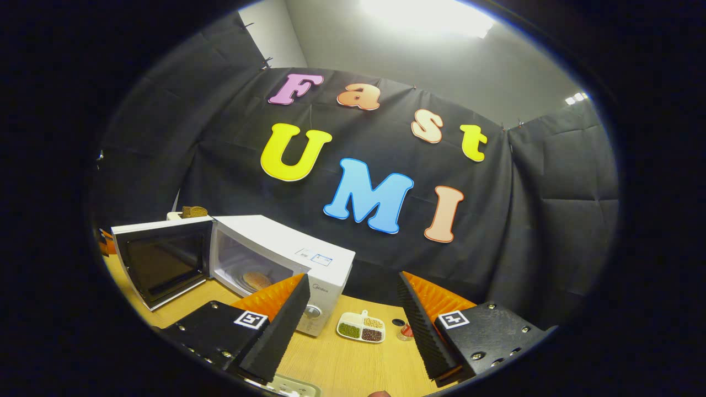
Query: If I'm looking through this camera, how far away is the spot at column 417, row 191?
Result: roughly 78.0cm
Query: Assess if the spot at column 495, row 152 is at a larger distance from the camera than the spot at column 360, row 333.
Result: yes
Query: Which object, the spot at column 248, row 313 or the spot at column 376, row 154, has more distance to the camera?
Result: the spot at column 376, row 154
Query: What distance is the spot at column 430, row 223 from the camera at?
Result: roughly 76.2cm
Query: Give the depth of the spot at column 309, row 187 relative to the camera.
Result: roughly 80.1cm
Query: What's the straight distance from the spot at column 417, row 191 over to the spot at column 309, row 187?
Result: roughly 50.6cm
